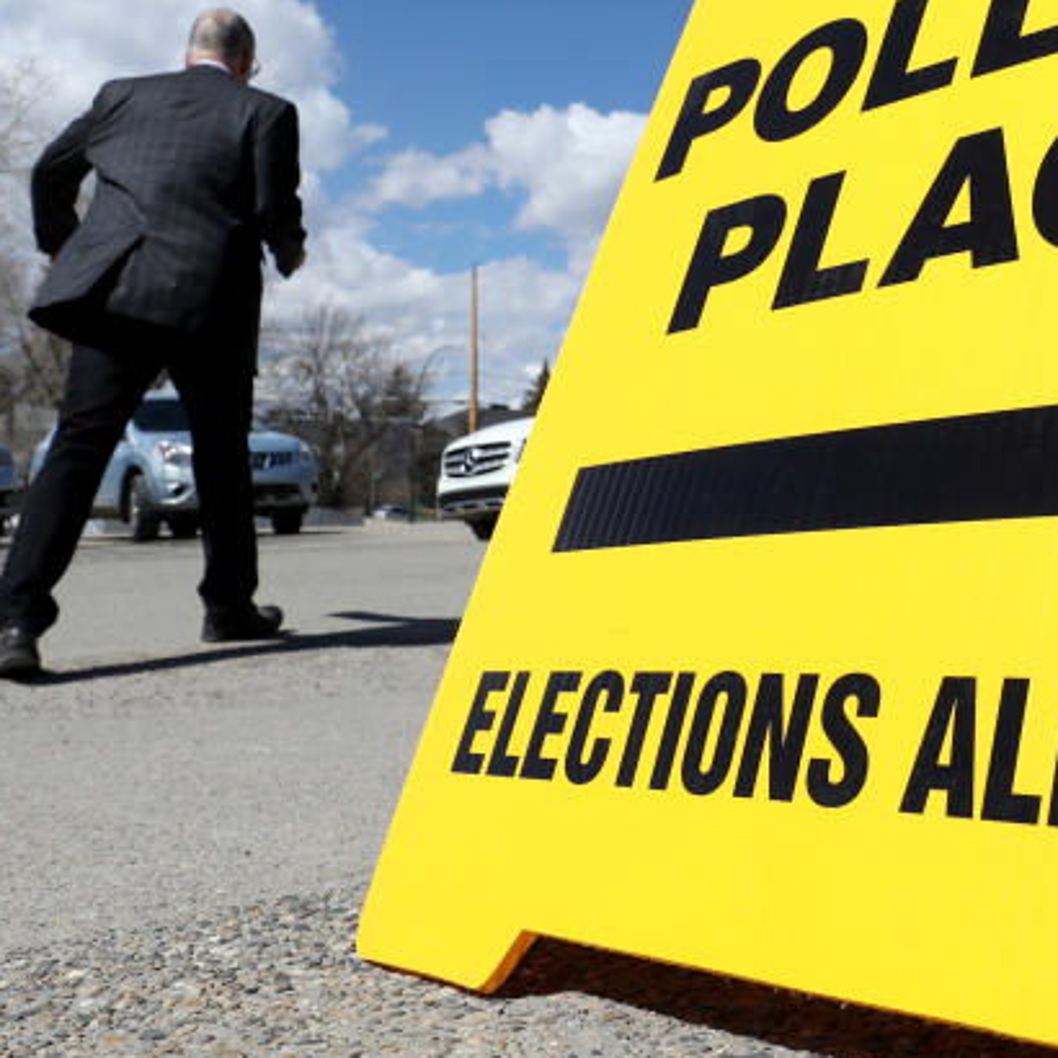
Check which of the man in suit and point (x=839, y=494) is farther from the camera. The man in suit.
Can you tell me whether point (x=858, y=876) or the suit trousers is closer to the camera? Point (x=858, y=876).
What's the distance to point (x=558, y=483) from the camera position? 3.16 meters.
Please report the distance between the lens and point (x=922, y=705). 2.69 meters.
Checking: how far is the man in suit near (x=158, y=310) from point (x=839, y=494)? 2.59 meters.
